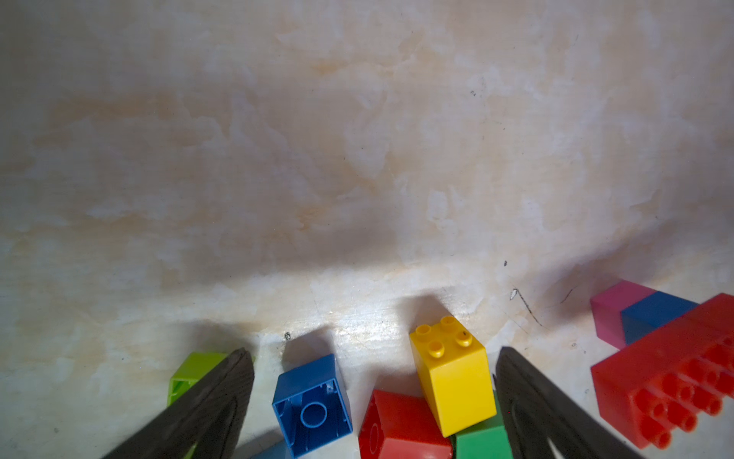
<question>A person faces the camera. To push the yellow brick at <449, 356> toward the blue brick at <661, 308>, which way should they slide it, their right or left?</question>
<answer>left</answer>
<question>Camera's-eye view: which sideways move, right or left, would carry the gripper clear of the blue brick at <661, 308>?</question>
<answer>left</answer>
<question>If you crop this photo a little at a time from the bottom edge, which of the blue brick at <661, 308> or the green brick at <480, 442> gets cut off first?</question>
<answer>the green brick</answer>
